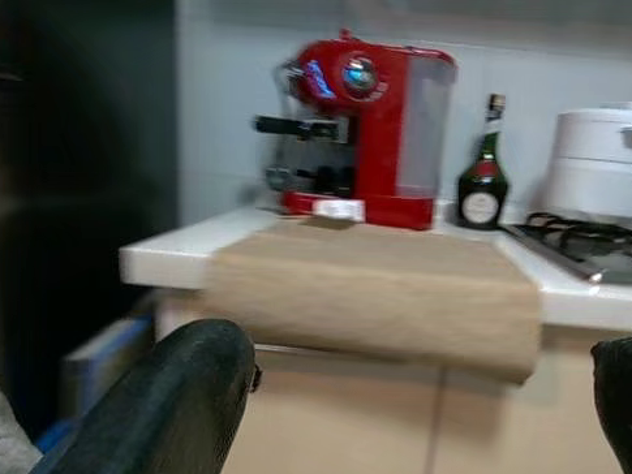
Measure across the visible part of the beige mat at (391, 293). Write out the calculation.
Real size ≈ 32.2 cm
Edges: (206, 264), (541, 318)
Apparent size = √((541 − 206)² + (318 − 264)²) = 339 px
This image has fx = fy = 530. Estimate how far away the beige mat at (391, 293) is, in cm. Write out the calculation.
Depth = focal length × real size ÷ apparent size = 530 × 32.2 ÷ 339 = 50.3 cm
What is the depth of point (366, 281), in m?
0.500
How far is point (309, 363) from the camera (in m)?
0.525
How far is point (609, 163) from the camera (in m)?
0.797
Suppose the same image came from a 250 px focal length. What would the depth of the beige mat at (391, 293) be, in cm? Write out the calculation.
Depth = focal length × real size ÷ apparent size = 250 × 32.2 ÷ 339 = 23.7 cm
